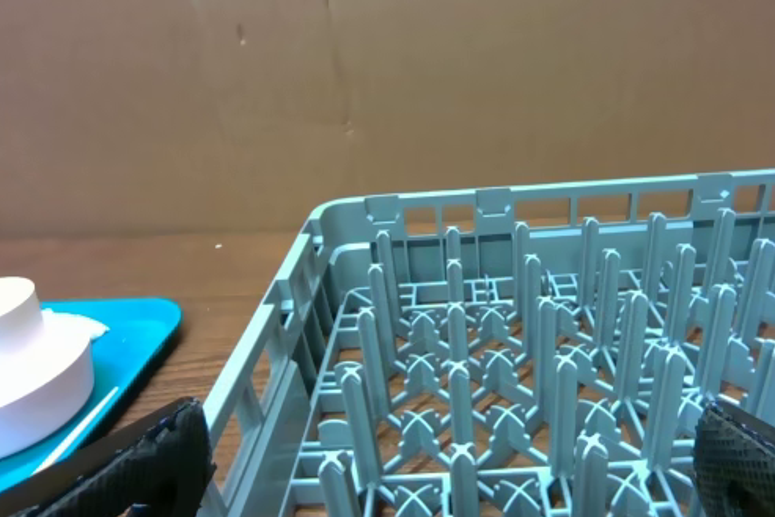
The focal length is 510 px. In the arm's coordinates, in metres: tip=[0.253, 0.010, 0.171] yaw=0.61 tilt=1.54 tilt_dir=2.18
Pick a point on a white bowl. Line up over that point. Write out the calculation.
White bowl: pixel (8, 371)
Spot straight below the gripper: below the image
Offset right in the image ≈ -0.290 m
Offset up in the image ≈ 0.178 m
Image right, in the arm's axes = (cos(yaw), sin(yaw)) = (cos(0.61), sin(0.61)) = (0.820, 0.573)
Image up, in the arm's axes = (-sin(yaw), cos(yaw)) = (-0.573, 0.820)
Move = offset right × image right + offset up × image up = -0.290 × (0.820, 0.573) + 0.178 × (-0.573, 0.820) = (-0.340, -0.020) m
Target = tip + move = (0.253, 0.010) + (-0.340, -0.020) = (-0.087, -0.010) m
Distance to move = √((-0.340)² + (-0.020)²) = 0.341 m
Lined up to begin with (within 0.02 m)? 0.341 ≥ 0.02, so no
